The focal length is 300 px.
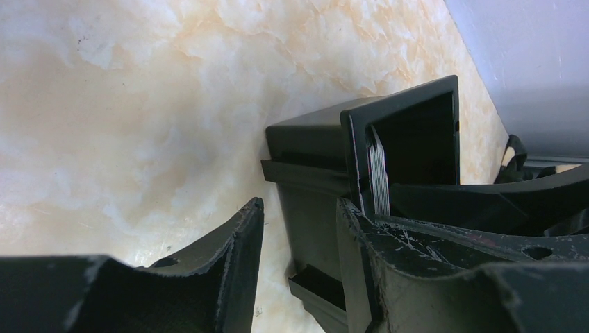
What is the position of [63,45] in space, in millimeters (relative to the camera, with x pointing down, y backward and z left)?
(-50, -122, 97)

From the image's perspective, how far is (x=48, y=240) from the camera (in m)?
0.125

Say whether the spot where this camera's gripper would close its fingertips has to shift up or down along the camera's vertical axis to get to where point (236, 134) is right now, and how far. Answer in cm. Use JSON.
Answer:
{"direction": "up", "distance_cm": 3.9}

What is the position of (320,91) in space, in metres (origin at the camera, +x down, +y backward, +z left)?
(-0.056, -0.225, -0.016)

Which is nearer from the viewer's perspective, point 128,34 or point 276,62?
point 128,34

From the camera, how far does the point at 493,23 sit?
40.3 centimetres

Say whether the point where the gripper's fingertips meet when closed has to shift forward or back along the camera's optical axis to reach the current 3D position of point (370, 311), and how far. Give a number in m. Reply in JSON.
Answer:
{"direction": "back", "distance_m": 0.076}

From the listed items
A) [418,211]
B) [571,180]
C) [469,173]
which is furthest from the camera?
[469,173]

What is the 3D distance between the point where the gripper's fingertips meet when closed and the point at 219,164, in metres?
0.057

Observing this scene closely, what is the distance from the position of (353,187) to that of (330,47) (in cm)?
13.7

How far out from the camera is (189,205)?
16.5cm

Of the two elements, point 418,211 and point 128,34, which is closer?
point 128,34

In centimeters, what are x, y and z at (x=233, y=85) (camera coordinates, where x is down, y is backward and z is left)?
(-4.8, -17.6, 3.9)

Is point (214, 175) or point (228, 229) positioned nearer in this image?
point (228, 229)

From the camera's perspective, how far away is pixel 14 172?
11.6 cm

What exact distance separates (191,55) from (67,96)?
6.0cm

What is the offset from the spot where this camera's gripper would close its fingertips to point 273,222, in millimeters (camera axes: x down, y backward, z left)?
(19, -57, 18)

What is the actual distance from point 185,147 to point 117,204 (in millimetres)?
43

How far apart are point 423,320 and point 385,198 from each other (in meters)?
0.100

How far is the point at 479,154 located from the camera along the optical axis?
0.485m

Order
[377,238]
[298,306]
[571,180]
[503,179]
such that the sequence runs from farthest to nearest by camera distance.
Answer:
[503,179], [298,306], [571,180], [377,238]

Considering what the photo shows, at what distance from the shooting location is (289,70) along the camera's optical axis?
204 millimetres

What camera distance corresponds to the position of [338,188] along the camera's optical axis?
5.82 inches

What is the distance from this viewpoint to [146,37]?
14.3 cm

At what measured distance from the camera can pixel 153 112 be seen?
5.83 inches

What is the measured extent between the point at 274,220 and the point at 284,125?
0.068 m

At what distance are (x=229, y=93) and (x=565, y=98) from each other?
0.583 metres
